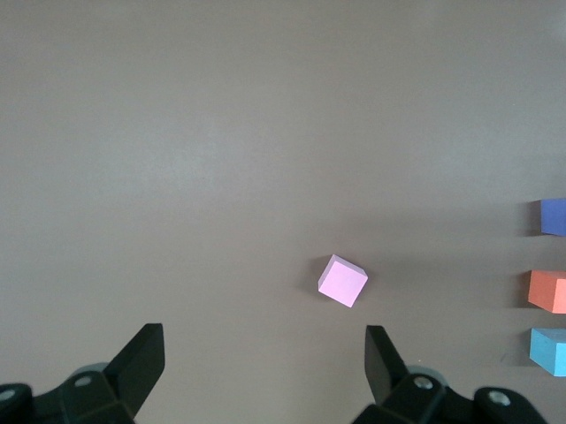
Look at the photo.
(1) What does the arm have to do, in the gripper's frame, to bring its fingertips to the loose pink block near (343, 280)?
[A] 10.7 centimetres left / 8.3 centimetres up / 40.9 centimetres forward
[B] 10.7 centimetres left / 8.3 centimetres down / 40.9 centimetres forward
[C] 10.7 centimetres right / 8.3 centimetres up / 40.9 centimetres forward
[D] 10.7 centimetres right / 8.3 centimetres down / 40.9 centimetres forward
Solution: [D] 10.7 centimetres right / 8.3 centimetres down / 40.9 centimetres forward
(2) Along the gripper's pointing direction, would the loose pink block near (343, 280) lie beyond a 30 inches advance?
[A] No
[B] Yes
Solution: [A] No
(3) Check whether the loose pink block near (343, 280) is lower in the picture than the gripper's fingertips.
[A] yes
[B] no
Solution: [B] no
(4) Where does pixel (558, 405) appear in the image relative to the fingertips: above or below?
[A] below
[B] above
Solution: [A] below
